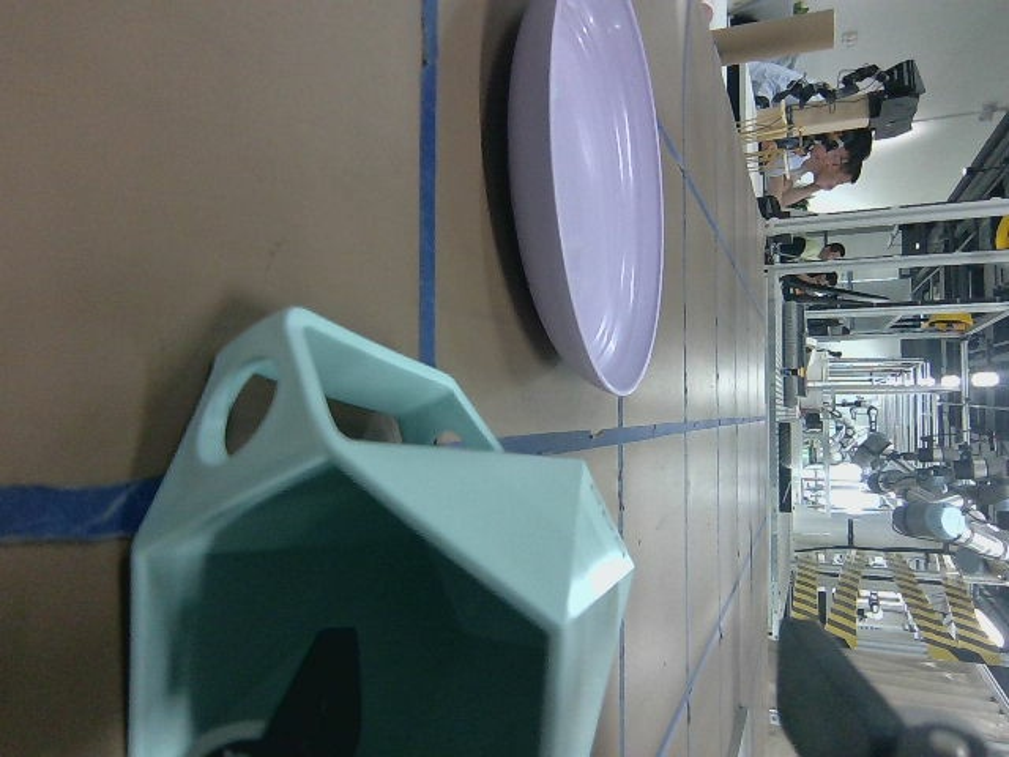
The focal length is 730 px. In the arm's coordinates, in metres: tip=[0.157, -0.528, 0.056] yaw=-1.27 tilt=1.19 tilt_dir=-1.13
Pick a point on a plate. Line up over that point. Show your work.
Plate: at (584, 134)
Where the gripper would land: (345, 617)
Gap right in the picture: about 0.204 m
Gap up in the picture: about 0.186 m
Picture right, in the arm's axes = (cos(yaw), sin(yaw)) = (cos(-1.27), sin(-1.27)) = (0.296, -0.955)
Picture up, in the arm's axes = (-sin(yaw), cos(yaw)) = (0.955, 0.296)
Move = gap right * picture right + gap up * picture up = 0.204 * (0.296, -0.955) + 0.186 * (0.955, 0.296) = (0.238, -0.140) m
New position = tip + move = (0.157, -0.528) + (0.238, -0.140) = (0.395, -0.668) m
Length of the move = sqrt(0.238^2 + (-0.140)^2) = 0.276 m
Lined up already (within 0.02 m)? 0.276 >= 0.02, so no
